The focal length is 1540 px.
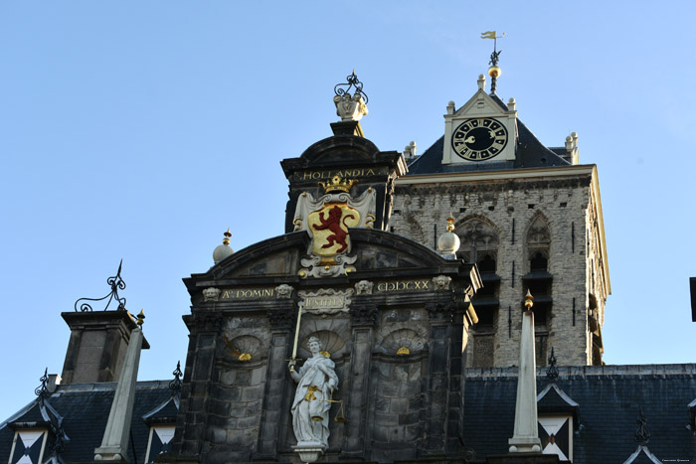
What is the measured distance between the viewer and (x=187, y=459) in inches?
1312

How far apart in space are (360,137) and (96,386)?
9837 mm

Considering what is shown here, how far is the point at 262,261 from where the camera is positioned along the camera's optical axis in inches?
1410

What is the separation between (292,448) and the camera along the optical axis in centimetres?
3288

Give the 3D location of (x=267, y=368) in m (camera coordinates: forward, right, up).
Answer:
(34.41, -1.79, -3.05)

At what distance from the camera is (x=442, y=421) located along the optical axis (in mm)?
32281

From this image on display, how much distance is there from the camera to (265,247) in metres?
35.8

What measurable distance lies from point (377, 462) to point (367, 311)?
12.0 ft

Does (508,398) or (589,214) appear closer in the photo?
(508,398)

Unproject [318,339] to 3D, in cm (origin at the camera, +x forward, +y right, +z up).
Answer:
(3456, -66, -241)

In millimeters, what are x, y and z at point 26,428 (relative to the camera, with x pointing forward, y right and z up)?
(37938, -7930, -4854)

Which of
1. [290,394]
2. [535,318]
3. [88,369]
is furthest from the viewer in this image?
[535,318]

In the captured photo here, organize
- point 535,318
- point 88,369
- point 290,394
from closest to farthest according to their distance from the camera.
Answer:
point 290,394 → point 88,369 → point 535,318

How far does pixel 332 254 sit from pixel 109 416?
6266mm

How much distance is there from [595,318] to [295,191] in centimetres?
2563

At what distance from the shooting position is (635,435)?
1332 inches

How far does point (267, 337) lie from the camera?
34.9 metres

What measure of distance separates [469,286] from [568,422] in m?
3.97

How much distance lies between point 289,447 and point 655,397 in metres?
9.00

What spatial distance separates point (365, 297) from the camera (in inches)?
1357

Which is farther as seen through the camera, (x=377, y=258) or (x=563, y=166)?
(x=563, y=166)

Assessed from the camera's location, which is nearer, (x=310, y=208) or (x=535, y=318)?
(x=310, y=208)

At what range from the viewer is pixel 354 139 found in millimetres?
37531
